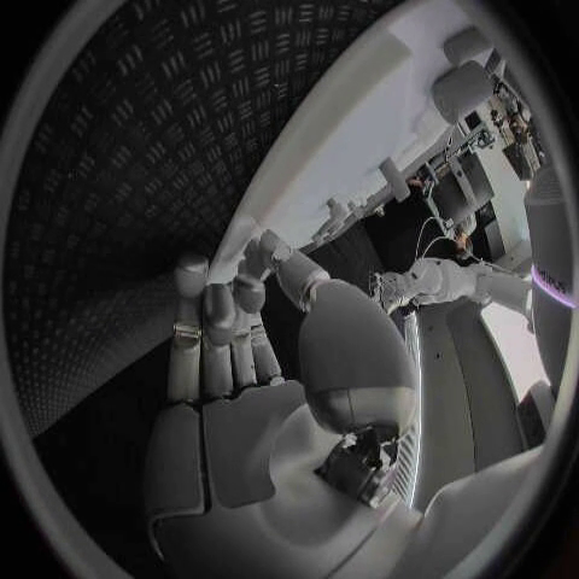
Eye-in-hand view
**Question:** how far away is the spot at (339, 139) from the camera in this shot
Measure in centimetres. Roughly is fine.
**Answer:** 6 centimetres

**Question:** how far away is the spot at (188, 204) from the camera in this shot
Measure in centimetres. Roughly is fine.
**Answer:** 6 centimetres

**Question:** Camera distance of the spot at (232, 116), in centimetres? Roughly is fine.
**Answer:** 4 centimetres

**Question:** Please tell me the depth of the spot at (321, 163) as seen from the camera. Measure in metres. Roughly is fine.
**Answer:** 0.07 metres

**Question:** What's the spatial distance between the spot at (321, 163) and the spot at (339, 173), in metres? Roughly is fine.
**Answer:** 0.03 metres

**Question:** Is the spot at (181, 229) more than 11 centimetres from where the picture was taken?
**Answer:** no

